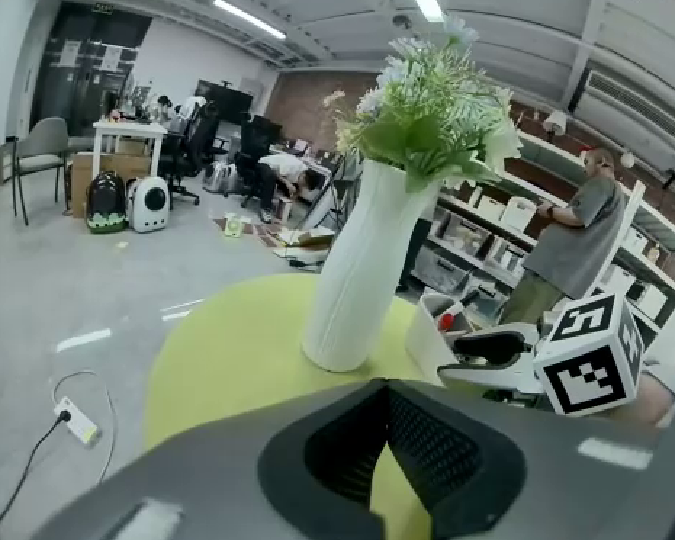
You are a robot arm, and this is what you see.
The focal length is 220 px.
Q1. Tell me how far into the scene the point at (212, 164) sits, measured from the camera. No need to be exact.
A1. 2.7 m

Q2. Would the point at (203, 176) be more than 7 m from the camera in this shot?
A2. No

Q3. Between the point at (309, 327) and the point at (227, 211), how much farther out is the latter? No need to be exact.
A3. 2.1 m

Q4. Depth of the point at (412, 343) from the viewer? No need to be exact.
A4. 0.3 m

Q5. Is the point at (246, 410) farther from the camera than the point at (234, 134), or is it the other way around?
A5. The point at (234, 134)

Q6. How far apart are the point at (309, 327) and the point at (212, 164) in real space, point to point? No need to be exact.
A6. 3.3 m

